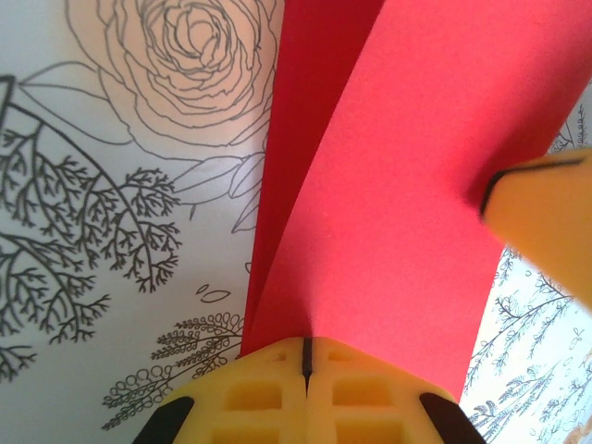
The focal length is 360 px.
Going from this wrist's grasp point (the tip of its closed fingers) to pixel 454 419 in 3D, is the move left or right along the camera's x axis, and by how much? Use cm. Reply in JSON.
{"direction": "right", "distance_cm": 2.2}

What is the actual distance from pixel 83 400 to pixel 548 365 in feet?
0.740

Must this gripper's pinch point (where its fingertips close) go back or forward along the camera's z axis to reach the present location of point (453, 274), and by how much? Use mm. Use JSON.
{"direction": "forward", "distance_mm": 25}

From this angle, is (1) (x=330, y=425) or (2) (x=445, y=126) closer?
(1) (x=330, y=425)

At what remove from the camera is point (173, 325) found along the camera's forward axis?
0.073 metres

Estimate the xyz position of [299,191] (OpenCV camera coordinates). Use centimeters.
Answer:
(0.0, -0.7, 7.9)

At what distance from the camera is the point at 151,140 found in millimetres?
61

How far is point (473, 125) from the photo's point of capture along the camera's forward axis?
0.102m

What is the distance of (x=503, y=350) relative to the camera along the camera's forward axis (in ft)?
0.527

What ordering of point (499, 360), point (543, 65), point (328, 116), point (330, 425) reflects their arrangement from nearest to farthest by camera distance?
point (330, 425) < point (328, 116) < point (543, 65) < point (499, 360)

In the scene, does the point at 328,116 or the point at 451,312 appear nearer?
the point at 328,116

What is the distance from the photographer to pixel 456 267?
11.9 cm

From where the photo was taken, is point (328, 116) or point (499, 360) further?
point (499, 360)

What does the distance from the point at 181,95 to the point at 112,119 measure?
1.2cm

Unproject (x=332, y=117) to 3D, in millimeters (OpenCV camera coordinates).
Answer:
(7, -22, 77)

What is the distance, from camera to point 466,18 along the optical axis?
88 mm

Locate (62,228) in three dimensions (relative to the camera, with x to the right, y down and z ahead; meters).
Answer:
(-0.038, 0.001, 0.058)

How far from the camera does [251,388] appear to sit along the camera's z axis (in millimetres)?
71

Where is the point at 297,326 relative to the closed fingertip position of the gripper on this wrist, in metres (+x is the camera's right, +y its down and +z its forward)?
(-0.002, -0.008, -0.004)

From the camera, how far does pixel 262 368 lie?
0.073m

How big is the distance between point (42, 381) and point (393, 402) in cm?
6.2

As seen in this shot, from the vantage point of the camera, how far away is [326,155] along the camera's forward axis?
79 millimetres

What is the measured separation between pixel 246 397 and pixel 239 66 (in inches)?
2.52

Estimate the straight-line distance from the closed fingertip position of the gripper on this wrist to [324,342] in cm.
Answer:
1.1

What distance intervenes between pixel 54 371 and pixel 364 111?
80 mm

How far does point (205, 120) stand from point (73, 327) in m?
0.044

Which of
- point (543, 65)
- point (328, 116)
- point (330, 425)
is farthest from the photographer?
point (543, 65)
